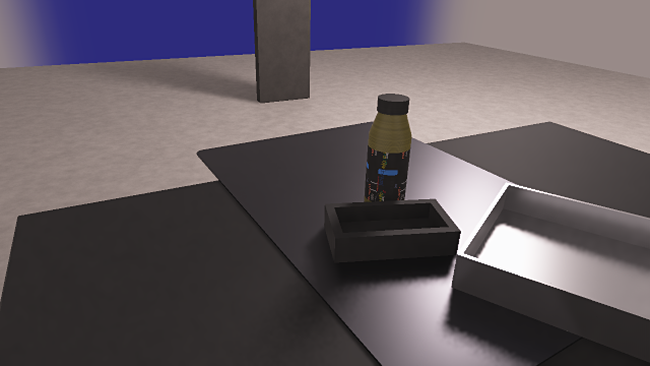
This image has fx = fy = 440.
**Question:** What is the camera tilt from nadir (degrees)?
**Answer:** 65 deg

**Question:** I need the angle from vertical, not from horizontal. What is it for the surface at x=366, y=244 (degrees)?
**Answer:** 0 deg

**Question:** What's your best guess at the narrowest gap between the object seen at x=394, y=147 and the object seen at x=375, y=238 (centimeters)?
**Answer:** 0.9 centimeters

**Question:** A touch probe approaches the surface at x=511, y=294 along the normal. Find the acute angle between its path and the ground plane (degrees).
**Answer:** 0 deg

